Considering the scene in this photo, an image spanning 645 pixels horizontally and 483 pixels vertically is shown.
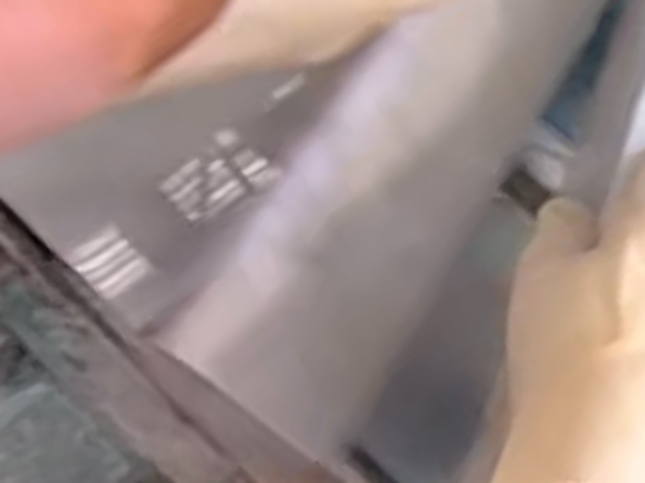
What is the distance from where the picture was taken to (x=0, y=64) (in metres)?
0.36

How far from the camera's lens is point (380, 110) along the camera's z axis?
46.0 cm

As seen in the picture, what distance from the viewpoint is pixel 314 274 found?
18.21 inches

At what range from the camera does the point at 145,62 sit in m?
0.39

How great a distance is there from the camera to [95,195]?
1.833 feet

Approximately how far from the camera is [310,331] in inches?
18.46

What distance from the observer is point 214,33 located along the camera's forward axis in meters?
0.38

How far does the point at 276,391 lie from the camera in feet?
1.53

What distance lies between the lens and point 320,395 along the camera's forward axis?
0.48 metres
